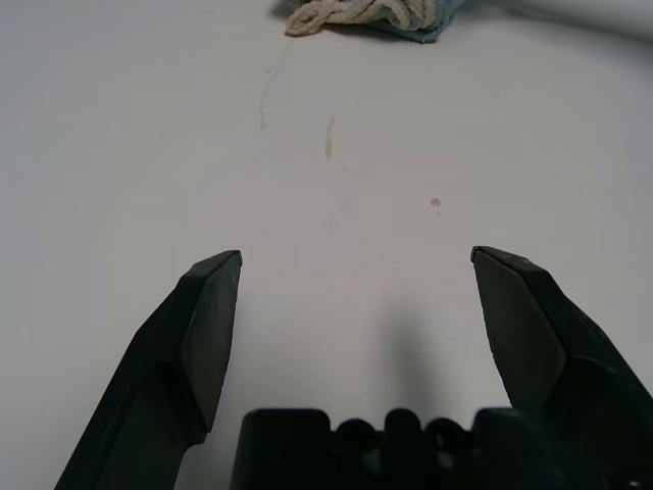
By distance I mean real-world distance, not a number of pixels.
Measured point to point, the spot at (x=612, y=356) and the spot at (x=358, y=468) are 0.053 meters apart.
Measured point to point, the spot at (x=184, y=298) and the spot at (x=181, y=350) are 0.017 meters apart.
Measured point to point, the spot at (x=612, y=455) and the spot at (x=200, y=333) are 0.086 meters apart.
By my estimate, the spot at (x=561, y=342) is 0.078 meters from the camera.
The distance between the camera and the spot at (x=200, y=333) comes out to 0.098 meters.
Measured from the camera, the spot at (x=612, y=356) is 0.075 meters away.
